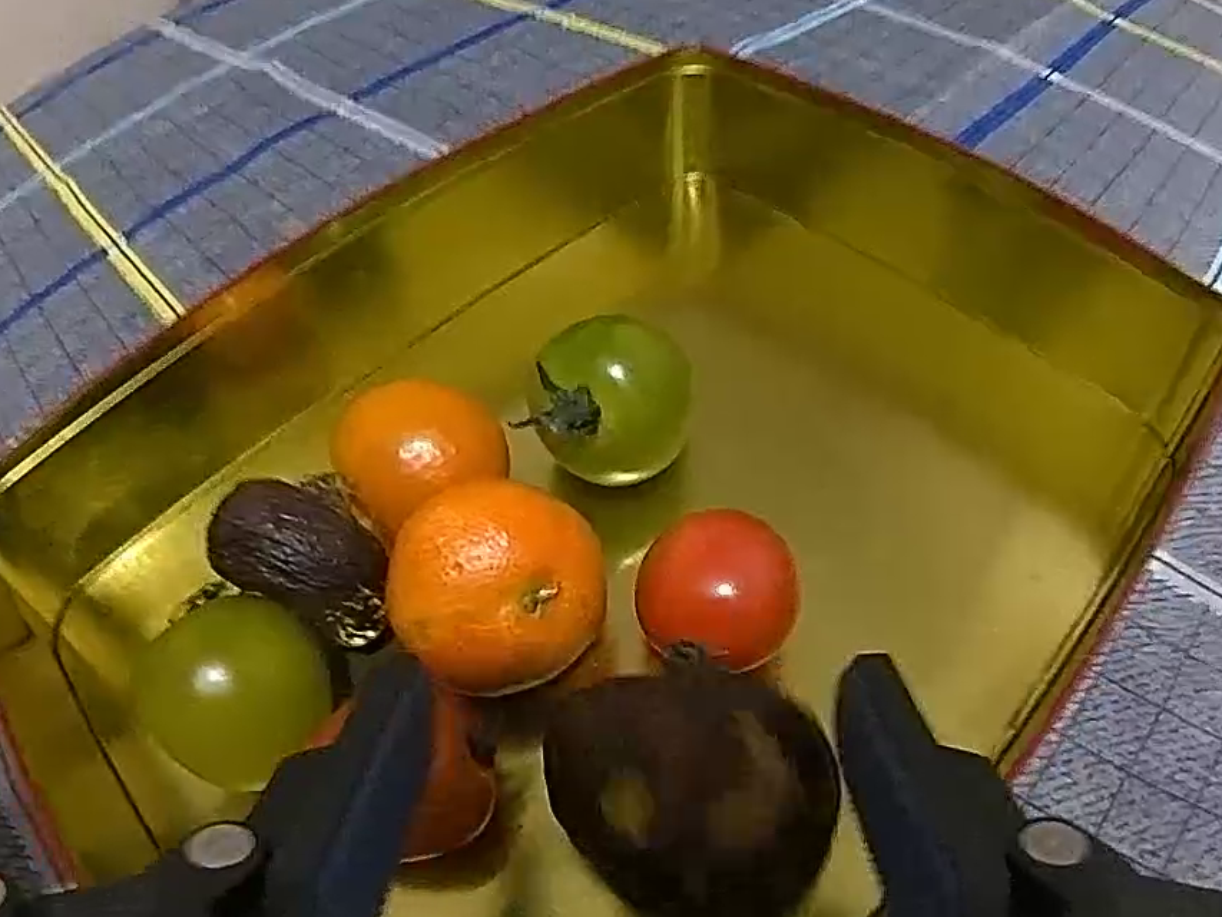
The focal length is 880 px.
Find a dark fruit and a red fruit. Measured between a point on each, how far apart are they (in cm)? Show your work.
Dark fruit: pixel (696, 788), depth ≈ 12.3 cm
Red fruit: pixel (721, 575), depth ≈ 15.5 cm
Offset in the image plane ≈ 2.8 cm
Depth offset = 15.5 - 12.3 = 3.2 cm
Total distance = √(offset in the image plane² + depth offset²) = √(2.8² + 3.2²) = 4.3 cm
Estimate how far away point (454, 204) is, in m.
0.215
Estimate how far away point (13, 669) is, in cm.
13.1
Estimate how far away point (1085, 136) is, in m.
0.297
